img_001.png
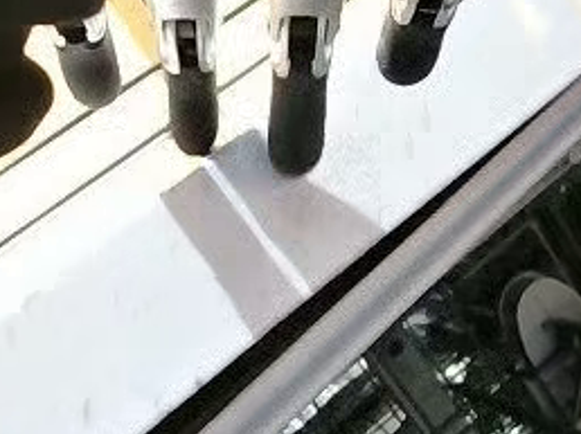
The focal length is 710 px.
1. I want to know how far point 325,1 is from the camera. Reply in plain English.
Roughly 14.3 cm.
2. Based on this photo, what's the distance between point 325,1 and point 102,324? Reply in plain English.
About 8.6 cm.
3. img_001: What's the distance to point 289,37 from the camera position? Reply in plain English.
Close to 15.0 cm.
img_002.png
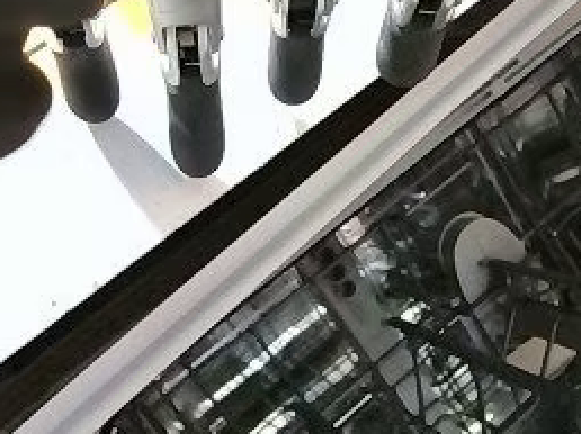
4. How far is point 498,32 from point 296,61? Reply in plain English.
My estimate is 12.8 cm.
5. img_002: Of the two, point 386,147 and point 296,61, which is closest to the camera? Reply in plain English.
Point 296,61 sits closer.
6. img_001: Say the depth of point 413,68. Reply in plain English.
About 17.4 cm from the camera.
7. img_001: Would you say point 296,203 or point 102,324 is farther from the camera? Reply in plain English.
The more distant is point 296,203.
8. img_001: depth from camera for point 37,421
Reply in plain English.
It's 15.3 cm away.
